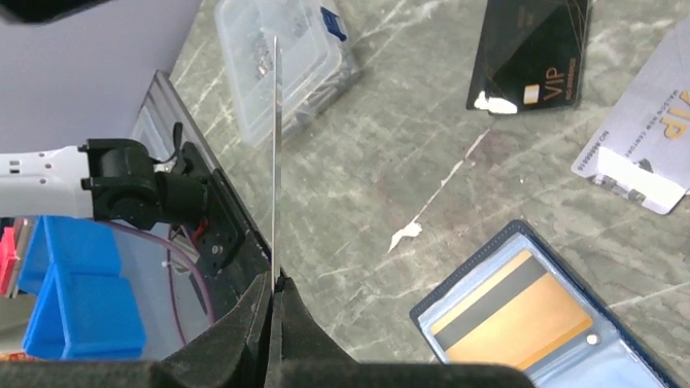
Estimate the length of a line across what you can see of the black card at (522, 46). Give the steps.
Physical size: about 7.1 cm
Opposite edges: (478, 41), (585, 54)
Size in the image = sqrt((585 - 478)^2 + (54 - 41)^2) = 108 px
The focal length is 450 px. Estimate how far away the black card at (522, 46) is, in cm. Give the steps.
Distance from the camera = focal length * physical size / size in the image = 450 * 7.1 / 108 = 29.6 cm
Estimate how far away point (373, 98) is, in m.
0.389
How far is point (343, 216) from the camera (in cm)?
40.0
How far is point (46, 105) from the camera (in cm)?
69.0
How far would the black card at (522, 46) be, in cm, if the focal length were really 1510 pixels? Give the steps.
Distance from the camera = focal length * physical size / size in the image = 1510 * 7.1 / 108 = 99.3 cm
